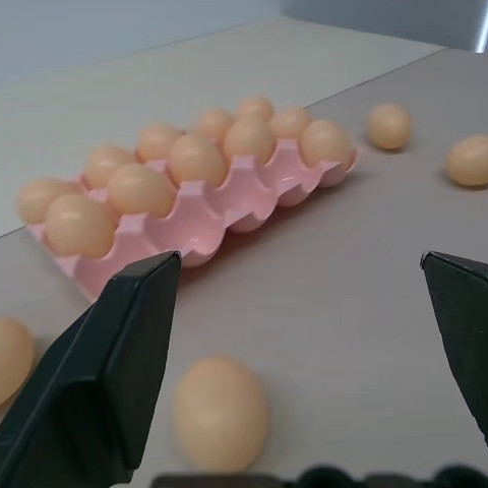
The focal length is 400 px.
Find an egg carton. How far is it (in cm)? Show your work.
Location: (287, 183)
Opposite edges: (57, 264), (355, 164)
Span in pixels = sqrt((355 - 57)**2 + (264 - 164)**2) = 314 px
True span ~ 21.7 cm
Distance from the camera = focal length * true span / span in pixels = 400 * 21.7 / 314 = 27.6 cm
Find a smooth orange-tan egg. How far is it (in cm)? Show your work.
Location: (81, 226)
Opposite edges: (45, 223), (114, 228)
Span in pixels = sqrt((114 - 45)**2 + (228 - 223)**2) = 69 px
True span ~ 3.9 cm
Distance from the camera = focal length * true span / span in pixels = 400 * 3.9 / 69 = 22.6 cm
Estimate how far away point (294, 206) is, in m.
0.30
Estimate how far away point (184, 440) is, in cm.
15.2
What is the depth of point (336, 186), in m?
0.32
